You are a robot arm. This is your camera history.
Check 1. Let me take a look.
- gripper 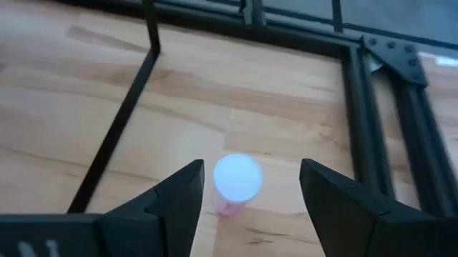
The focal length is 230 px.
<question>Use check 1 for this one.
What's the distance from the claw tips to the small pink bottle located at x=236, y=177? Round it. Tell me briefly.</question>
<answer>About 2 cm.</answer>
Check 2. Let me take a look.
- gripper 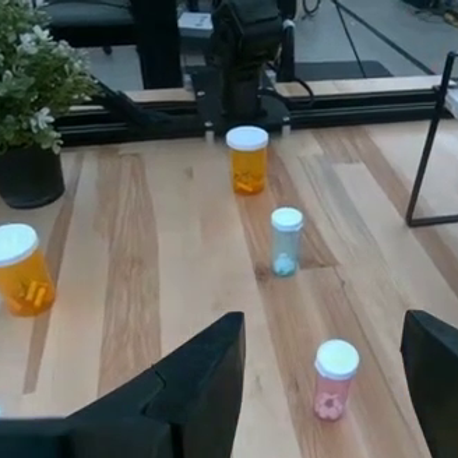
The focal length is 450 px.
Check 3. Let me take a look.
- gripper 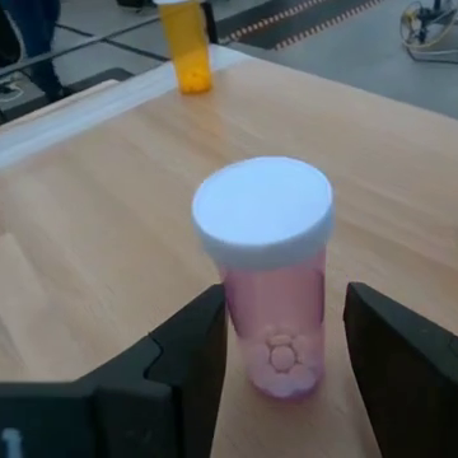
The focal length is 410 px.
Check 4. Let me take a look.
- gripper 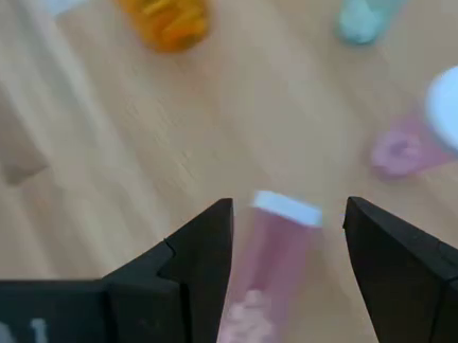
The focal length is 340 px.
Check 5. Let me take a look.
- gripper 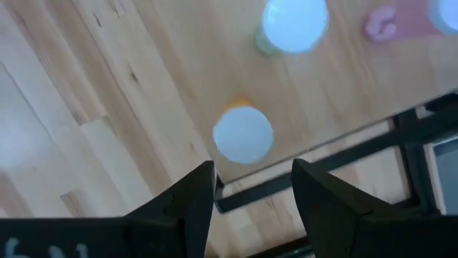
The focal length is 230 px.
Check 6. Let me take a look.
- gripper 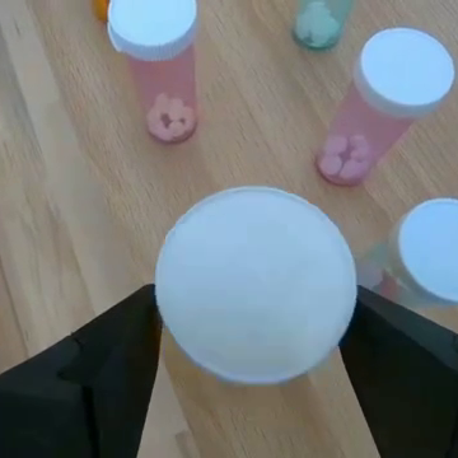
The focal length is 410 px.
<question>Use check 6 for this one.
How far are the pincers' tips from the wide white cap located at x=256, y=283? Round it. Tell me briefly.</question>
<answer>Roughly 3 cm.</answer>
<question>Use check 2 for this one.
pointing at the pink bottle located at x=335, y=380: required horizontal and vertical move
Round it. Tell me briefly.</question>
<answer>Go 2 cm to the right and 11 cm down.</answer>
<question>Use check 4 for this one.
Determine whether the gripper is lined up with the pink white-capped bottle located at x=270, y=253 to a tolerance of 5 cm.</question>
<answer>no</answer>
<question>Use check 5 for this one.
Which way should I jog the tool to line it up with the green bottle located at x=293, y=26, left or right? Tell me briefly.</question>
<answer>Right, judging by the image.</answer>
